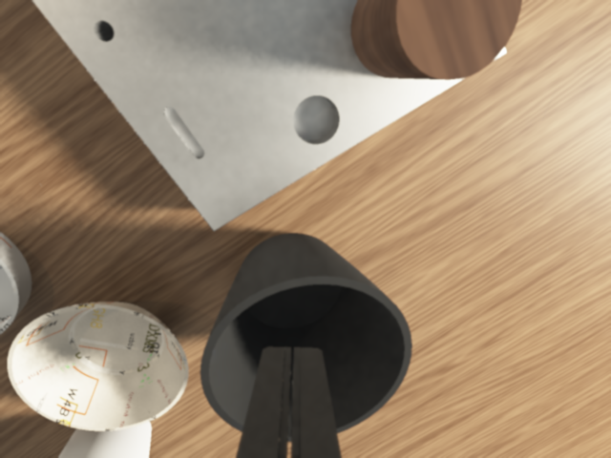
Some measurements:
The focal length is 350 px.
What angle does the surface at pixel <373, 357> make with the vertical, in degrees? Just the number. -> 11
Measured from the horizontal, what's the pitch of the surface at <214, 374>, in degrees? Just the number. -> 80
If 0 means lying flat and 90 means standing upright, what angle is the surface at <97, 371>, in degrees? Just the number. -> 53
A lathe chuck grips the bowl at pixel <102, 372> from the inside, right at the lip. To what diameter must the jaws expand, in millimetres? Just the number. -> 80
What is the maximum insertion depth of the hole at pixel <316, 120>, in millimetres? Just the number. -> 11
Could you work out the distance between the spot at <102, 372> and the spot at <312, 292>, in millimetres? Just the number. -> 132
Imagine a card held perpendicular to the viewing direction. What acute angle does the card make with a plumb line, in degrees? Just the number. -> 65
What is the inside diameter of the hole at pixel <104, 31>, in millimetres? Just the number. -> 7
